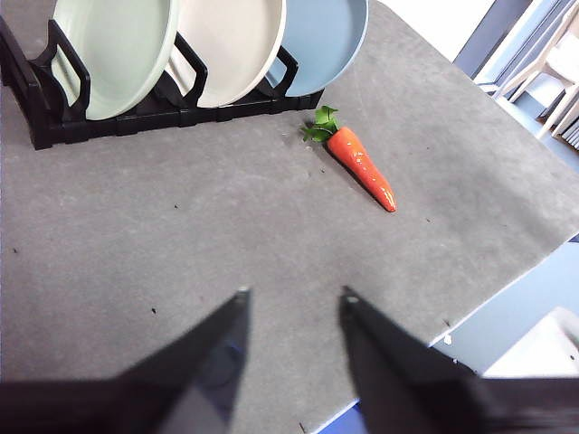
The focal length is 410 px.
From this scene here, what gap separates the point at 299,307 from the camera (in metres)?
0.413

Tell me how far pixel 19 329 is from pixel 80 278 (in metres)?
0.058

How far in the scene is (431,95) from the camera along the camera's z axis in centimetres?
86.0

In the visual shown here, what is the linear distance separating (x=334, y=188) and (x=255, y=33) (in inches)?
8.53

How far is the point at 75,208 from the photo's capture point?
39.0 centimetres

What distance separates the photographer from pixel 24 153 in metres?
0.409

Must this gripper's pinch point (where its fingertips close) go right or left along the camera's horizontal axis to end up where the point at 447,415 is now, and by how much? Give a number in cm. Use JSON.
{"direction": "right", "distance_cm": 2.3}

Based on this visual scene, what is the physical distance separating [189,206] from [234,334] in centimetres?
35.1

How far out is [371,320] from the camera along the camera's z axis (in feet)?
0.344

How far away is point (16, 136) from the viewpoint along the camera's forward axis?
0.418 metres

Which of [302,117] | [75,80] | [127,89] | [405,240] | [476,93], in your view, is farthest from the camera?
[476,93]

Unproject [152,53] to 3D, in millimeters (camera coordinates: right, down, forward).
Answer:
(-141, -161, 406)

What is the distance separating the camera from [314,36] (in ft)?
2.005

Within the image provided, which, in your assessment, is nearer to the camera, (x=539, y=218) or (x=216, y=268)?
(x=216, y=268)

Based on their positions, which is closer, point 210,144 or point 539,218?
point 210,144

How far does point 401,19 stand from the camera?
1098 millimetres

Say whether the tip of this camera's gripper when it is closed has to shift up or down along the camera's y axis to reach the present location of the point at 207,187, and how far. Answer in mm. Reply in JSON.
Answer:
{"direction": "up", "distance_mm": 61}

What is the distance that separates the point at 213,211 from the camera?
450mm

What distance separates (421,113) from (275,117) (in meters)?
0.330

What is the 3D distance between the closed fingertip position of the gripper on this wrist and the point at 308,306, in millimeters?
293

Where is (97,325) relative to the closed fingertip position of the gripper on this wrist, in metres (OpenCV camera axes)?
(-0.160, 0.060, 0.200)

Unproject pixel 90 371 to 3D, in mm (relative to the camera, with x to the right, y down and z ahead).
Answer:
(-155, 115, 310)

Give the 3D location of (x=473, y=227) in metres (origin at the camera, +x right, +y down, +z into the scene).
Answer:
(0.264, 0.014, 0.614)

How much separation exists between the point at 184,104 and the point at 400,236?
32.2 centimetres

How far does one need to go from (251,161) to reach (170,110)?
4.48 inches

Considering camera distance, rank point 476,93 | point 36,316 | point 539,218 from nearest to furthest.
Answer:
point 36,316
point 539,218
point 476,93
